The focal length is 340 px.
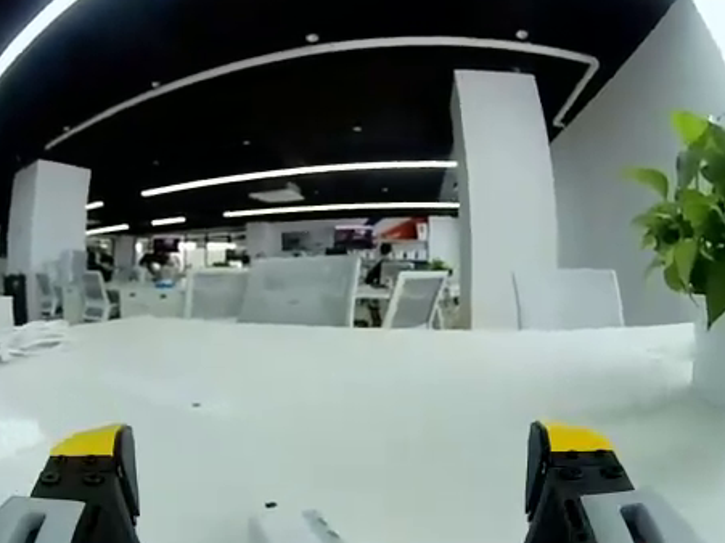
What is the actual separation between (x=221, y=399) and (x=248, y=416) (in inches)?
2.51

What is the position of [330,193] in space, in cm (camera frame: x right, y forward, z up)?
(-45.9, 486.8, 114.2)

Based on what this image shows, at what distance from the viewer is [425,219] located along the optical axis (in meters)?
4.826

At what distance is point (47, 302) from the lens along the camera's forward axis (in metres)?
2.911

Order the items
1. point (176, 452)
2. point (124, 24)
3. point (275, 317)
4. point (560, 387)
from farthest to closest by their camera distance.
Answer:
point (124, 24), point (275, 317), point (560, 387), point (176, 452)

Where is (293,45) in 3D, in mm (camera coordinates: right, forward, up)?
(-493, 2190, 1773)

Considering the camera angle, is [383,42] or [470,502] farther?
[383,42]

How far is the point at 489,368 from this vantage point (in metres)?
0.508

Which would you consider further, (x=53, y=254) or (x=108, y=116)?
(x=53, y=254)

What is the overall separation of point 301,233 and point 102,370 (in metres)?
4.553

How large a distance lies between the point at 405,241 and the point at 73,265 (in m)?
4.439

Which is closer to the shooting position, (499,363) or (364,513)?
(364,513)

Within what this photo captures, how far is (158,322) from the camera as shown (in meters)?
0.906

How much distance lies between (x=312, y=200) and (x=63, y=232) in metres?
3.817

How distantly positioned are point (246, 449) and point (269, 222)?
4.575 m

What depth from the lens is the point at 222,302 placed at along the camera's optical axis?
177.5cm

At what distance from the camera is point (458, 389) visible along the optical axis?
0.419m

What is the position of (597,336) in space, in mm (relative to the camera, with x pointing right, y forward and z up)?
(588, 687, -153)

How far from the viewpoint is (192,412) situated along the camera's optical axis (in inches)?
12.41

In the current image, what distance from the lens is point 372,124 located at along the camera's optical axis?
3.621 m

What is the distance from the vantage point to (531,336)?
29.29 inches

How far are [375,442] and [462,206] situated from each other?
270.5cm

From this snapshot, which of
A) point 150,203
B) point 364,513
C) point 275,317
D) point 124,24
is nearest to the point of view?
point 364,513
